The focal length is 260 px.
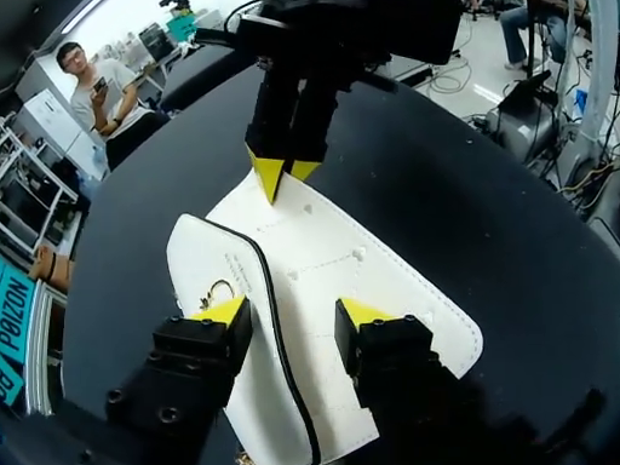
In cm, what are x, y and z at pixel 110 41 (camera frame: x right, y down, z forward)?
(-358.7, -338.5, 256.4)

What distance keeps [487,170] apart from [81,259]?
26.36 inches

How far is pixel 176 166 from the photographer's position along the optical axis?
381mm

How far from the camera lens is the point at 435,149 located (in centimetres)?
21.3

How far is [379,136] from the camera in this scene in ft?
0.81

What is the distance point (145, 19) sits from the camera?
260.1 cm

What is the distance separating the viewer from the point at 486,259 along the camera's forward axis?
15.1cm

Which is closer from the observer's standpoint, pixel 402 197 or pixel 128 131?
pixel 402 197

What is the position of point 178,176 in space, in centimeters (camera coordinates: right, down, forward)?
(-20.6, -8.6, 35.8)

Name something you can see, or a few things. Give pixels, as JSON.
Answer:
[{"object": "small gold ring", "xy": [218, 288]}]

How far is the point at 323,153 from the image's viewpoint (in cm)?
16.9

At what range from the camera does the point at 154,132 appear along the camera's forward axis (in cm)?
118.3

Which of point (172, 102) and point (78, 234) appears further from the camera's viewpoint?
point (78, 234)

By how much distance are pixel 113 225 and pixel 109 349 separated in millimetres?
250

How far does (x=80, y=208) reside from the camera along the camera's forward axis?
248.9 cm

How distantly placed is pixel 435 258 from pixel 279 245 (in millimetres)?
109

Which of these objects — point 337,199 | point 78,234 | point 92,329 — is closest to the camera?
point 337,199

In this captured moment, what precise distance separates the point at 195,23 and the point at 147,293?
463.1 cm
